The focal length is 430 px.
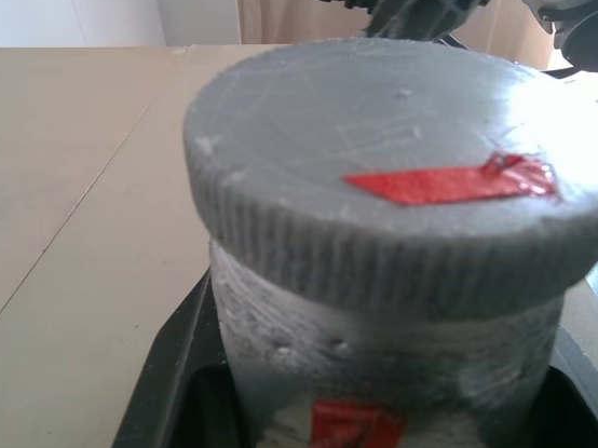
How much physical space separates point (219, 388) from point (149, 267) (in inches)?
8.87

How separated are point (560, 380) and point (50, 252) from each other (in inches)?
11.81

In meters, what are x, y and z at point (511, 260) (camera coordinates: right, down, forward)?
(0.024, 0.004, 0.048)

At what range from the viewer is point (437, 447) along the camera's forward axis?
2.41 inches

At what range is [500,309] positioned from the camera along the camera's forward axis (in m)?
0.052

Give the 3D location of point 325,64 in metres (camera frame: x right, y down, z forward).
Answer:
(0.004, -0.025, 0.065)

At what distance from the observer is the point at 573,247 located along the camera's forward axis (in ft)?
0.159

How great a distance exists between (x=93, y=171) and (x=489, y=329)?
37.0 centimetres

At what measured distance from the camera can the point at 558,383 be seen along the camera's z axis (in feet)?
0.206

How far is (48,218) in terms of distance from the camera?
312 millimetres

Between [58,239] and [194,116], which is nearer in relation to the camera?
[194,116]

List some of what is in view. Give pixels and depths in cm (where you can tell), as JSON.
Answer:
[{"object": "jar", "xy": [391, 369], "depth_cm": 5.7}, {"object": "grey lid", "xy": [407, 186]}]

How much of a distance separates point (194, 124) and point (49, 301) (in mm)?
236

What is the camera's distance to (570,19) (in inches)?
10.17

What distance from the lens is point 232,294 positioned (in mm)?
57

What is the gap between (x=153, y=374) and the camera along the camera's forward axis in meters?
0.061

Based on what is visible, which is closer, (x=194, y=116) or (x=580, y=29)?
(x=194, y=116)
